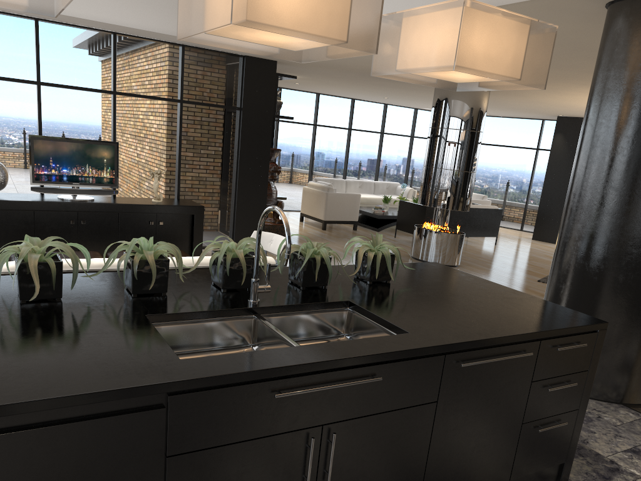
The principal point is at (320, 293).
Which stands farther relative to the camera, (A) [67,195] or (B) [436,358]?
(A) [67,195]

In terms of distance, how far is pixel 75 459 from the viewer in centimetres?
143

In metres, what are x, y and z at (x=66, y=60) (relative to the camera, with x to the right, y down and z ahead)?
(-3.06, -2.80, 6.65)

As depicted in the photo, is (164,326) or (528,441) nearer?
(164,326)

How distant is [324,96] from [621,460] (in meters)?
11.4

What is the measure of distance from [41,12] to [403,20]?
4.55 ft

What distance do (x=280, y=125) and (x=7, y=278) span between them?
1095 cm

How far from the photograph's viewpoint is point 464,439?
224 centimetres

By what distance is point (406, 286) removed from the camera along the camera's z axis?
9.19ft

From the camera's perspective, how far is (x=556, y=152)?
1214 cm

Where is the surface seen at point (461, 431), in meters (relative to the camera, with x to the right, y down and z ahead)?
(0.57, 0.55, 2.21)

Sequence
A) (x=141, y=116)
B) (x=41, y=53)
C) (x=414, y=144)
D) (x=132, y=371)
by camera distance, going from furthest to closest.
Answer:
(x=414, y=144), (x=141, y=116), (x=41, y=53), (x=132, y=371)

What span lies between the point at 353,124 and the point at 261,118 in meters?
5.95

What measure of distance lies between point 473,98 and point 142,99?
4639 millimetres

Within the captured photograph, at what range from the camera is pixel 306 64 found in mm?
7953

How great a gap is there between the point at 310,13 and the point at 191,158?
633 centimetres

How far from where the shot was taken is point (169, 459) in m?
1.57

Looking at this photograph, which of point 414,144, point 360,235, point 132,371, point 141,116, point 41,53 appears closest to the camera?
point 132,371

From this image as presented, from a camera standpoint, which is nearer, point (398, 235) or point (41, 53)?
point (41, 53)

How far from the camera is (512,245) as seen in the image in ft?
38.2

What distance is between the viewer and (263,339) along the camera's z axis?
7.08ft

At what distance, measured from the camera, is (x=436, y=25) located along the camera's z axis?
2.17m

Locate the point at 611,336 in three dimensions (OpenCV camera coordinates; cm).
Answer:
(193, 28, 366)
